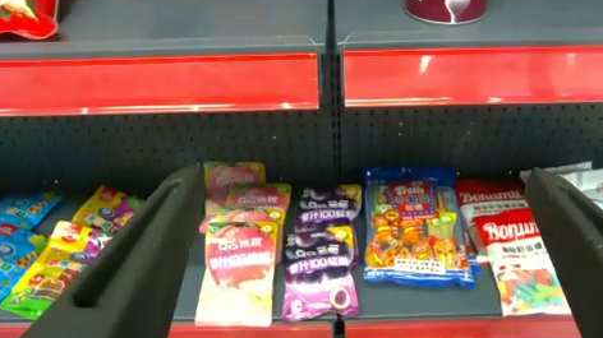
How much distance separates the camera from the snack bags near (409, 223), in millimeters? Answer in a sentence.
Measured from the camera, the snack bags near (409, 223) is 651 mm away.

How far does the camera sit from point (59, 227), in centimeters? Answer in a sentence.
The camera sees point (59, 227) at a depth of 74.4 cm.

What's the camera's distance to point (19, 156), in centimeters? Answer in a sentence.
The distance from the camera to point (19, 156) is 79.6 cm.

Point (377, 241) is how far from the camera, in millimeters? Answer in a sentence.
The camera is separated from point (377, 241) by 631 mm.

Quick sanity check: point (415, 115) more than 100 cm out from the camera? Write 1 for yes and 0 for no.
0

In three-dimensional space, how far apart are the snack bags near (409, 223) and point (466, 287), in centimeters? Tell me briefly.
Straight-line distance, the snack bags near (409, 223) to point (466, 287): 13.0 cm.

